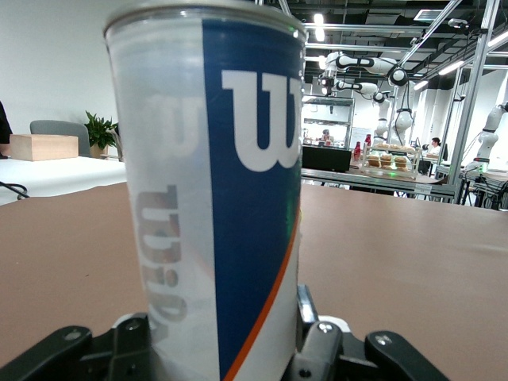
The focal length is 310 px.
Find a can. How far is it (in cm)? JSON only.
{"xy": [209, 71], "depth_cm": 7.6}
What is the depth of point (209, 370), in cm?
9.3
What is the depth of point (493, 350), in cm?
28.4
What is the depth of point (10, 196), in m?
0.640
